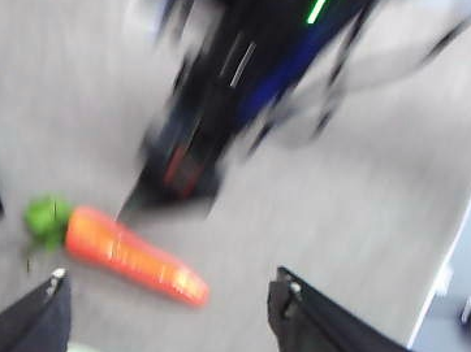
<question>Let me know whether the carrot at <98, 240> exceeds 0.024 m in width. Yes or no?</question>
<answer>Yes</answer>
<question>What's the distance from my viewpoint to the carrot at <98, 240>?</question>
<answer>Depth: 52.2 cm.</answer>
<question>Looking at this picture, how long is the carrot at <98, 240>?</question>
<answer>Probably 18.0 cm.</answer>
